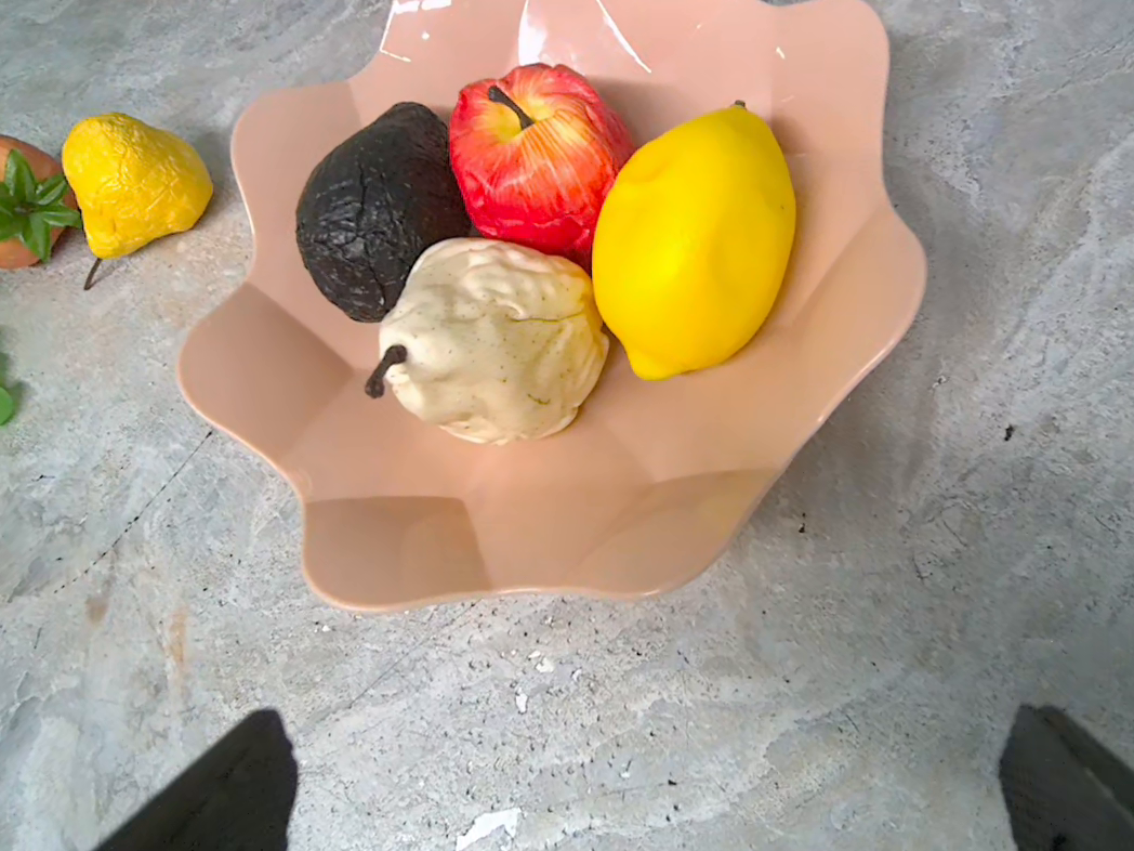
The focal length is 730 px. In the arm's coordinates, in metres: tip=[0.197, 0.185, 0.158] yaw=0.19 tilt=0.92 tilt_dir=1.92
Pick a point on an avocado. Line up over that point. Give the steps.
Avocado: pixel (382, 204)
Going straight down, the gripper lands at: (735, 719)
Error right in the picture ≈ -0.103 m
Error up in the picture ≈ 0.146 m
Picture right, in the arm's axes = (cos(yaw), sin(yaw)) = (cos(0.19), sin(0.19)) = (0.982, 0.189)
Picture up, in the arm's axes = (-sin(yaw), cos(yaw)) = (-0.189, 0.982)
Move = error right × picture right + error up × picture up = -0.103 × (0.982, 0.189) + 0.146 × (-0.189, 0.982) = (-0.129, 0.124) m
Target = tip + move = (0.197, 0.185) + (-0.129, 0.124) = (0.068, 0.309) m
Distance to move = √((-0.129)² + 0.124²) = 0.179 m
Lined up to begin with (within 0.02 m)? 0.179 ≥ 0.02, so no
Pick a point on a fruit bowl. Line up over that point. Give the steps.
Fruit bowl: pixel (612, 507)
Going straight down, the gripper lands at: (735, 719)
Error right in the picture ≈ -0.032 m
Error up in the picture ≈ 0.057 m
Picture right, in the arm's axes = (cos(yaw), sin(yaw)) = (cos(0.19), sin(0.19)) = (0.982, 0.189)
Picture up, in the arm's axes = (-sin(yaw), cos(yaw)) = (-0.189, 0.982)
Move = error right × picture right + error up × picture up = -0.032 × (0.982, 0.189) + 0.057 × (-0.189, 0.982) = (-0.042, 0.050) m
Target = tip + move = (0.197, 0.185) + (-0.042, 0.050) = (0.155, 0.235) m
Distance to move = √((-0.042)² + 0.050²) = 0.065 m
Lined up to begin with (within 0.02 m)? 0.065 ≥ 0.02, so no
